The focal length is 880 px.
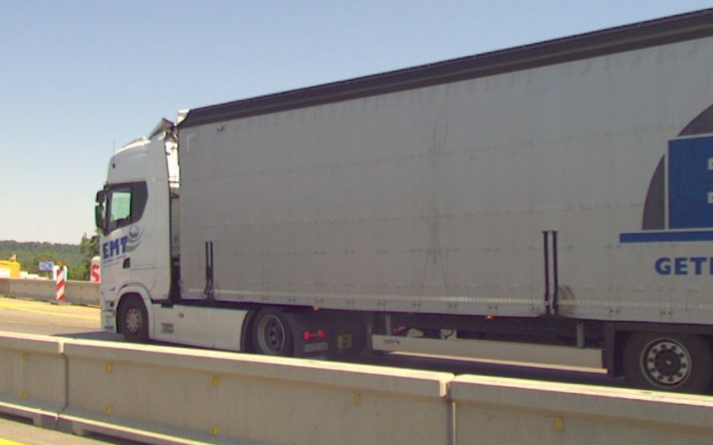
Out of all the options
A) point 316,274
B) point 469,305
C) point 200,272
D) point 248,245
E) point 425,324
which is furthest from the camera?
point 200,272

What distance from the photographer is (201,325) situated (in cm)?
1409

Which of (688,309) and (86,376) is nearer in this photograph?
(86,376)

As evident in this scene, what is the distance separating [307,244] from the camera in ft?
41.2

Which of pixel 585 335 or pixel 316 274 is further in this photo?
pixel 316 274

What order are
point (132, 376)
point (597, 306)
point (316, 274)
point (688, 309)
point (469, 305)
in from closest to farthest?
point (132, 376)
point (688, 309)
point (597, 306)
point (469, 305)
point (316, 274)

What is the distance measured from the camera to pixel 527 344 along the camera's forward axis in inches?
515

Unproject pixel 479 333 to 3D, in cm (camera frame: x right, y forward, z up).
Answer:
(150, 1106, -134)

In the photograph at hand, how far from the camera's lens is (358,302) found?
469 inches

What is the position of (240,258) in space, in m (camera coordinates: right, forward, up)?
(-1.81, 13.42, -0.53)

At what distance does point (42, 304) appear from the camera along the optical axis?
31509 millimetres

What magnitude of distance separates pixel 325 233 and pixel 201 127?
3975mm

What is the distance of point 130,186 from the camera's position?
15.8 metres

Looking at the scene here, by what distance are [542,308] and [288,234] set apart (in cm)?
408

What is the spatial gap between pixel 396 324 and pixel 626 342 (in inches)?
123

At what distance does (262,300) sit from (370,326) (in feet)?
5.61

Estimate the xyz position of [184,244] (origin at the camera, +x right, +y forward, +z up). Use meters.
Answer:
(-2.90, 14.48, -0.35)

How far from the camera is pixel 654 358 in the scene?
11899 millimetres

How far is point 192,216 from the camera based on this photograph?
47.1ft

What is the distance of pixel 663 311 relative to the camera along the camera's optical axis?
368 inches

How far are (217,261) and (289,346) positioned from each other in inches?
76.7

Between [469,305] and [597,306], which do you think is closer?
[597,306]

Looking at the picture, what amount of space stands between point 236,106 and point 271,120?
36.7 inches
